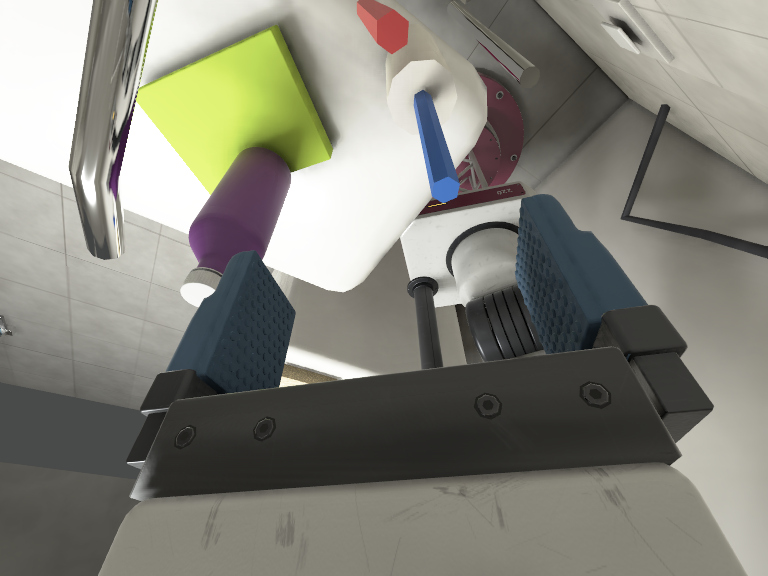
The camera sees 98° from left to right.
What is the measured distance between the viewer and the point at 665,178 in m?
1.013

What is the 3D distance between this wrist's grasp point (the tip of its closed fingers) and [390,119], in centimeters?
35.3

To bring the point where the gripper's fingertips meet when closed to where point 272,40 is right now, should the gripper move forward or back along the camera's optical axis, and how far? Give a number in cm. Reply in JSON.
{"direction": "forward", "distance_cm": 20.6}

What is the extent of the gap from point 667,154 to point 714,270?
430mm

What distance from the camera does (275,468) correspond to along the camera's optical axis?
61 millimetres

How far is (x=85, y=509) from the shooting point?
425.3 centimetres

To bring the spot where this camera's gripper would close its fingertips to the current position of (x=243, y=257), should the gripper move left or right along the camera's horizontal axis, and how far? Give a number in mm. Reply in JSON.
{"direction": "left", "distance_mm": 54}

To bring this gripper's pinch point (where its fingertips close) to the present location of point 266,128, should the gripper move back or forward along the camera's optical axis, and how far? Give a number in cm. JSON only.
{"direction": "forward", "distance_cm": 26.8}

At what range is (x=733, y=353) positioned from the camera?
0.738 metres

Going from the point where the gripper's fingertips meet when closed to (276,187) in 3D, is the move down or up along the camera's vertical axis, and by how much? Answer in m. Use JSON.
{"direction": "up", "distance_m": 0.106}

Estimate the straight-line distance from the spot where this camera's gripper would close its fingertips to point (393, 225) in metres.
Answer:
0.423

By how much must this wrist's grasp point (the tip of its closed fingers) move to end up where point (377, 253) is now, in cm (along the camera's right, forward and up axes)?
(-1.4, 45.8, 5.1)

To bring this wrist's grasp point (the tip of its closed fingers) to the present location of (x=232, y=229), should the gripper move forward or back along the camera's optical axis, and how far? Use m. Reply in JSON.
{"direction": "forward", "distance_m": 0.177}

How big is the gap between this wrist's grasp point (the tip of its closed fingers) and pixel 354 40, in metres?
0.354

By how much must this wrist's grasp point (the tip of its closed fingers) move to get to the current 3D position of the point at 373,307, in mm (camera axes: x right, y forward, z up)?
(-40, 1044, -78)

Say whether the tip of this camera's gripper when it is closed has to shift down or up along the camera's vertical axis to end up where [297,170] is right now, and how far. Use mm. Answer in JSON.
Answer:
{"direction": "up", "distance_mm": 144}

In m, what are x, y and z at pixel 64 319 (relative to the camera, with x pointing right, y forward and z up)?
(-2.046, 2.148, -0.202)

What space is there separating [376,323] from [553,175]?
3.301ft

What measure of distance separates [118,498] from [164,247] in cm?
473.1

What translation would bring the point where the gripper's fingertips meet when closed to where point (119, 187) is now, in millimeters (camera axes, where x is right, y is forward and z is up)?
(-199, 117, 65)
